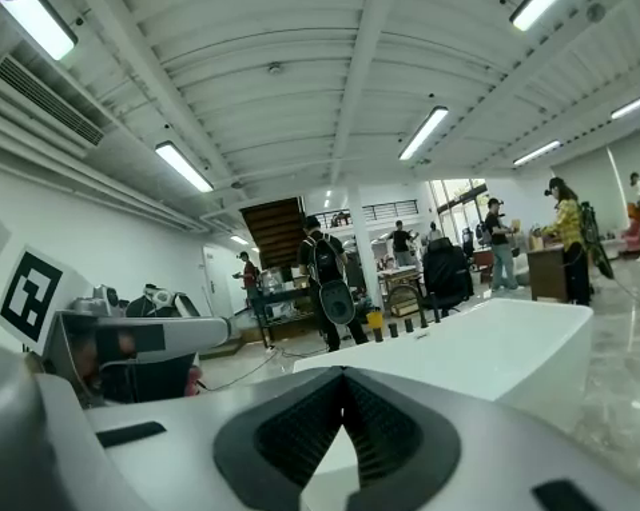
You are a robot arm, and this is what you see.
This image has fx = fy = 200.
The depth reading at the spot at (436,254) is 2.34m.
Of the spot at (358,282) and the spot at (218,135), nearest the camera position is the spot at (218,135).
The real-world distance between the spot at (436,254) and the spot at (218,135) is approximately 3.07m.
